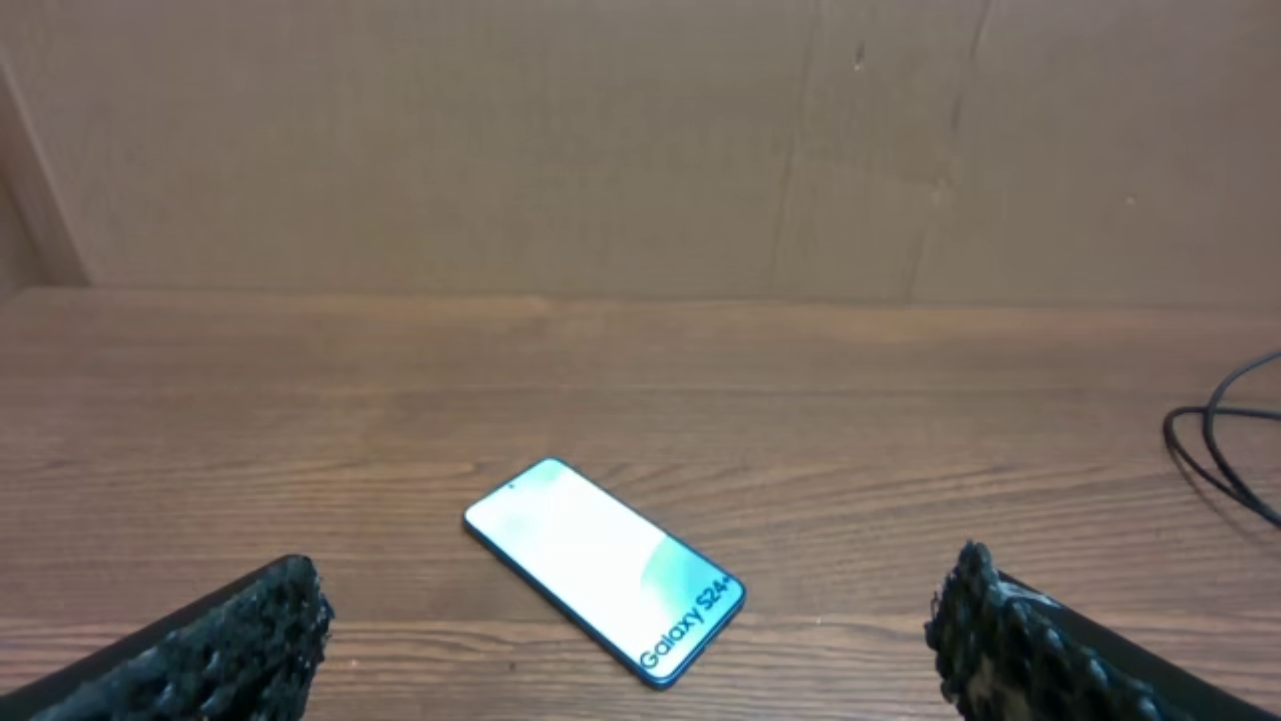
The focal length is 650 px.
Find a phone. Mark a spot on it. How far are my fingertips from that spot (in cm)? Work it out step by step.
Where the fingertips would meet: pixel (635, 591), depth ≈ 9.5 cm
Phone: pixel (651, 599), depth ≈ 33.5 cm
Ahead = object depth − fingertip depth = 33.5 − 9.5 = 24.0 cm
Right of the fingertips ≈ 0.6 cm
Down from the fingertips ≈ 8.9 cm
Distance = √(ahead² + right² + down²) = √(24.0² + 0.6² + 8.9²) = 25.6 cm
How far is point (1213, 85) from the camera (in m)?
0.575
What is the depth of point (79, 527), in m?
0.372
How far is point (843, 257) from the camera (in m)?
0.644
